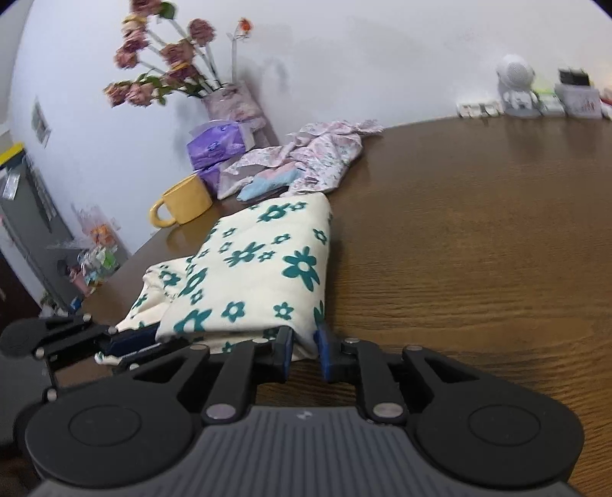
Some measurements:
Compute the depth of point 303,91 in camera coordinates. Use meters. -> 0.64m
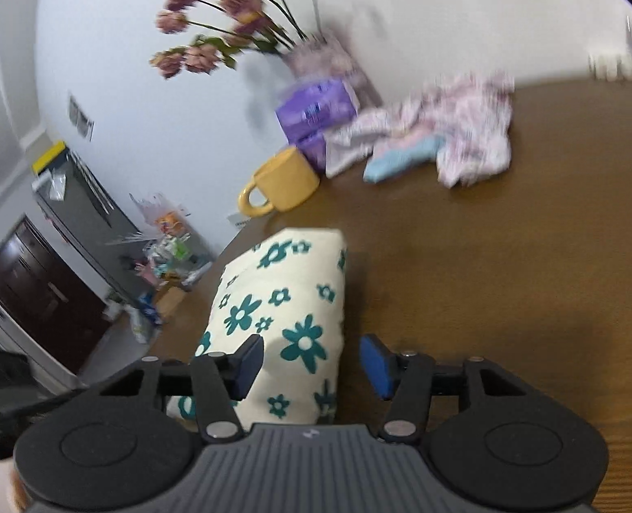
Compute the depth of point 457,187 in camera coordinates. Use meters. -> 0.29m
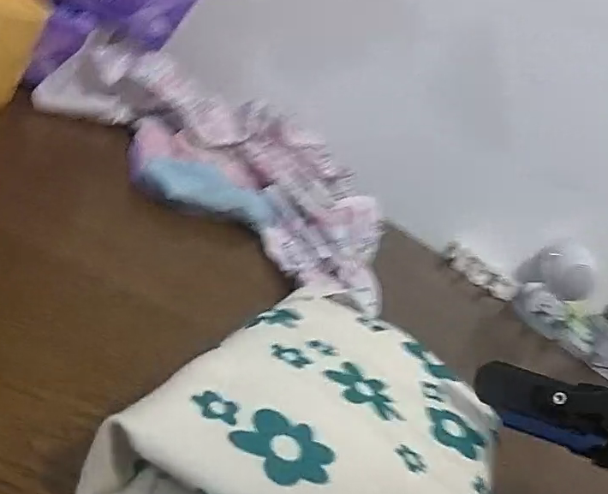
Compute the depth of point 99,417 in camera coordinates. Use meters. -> 0.24m
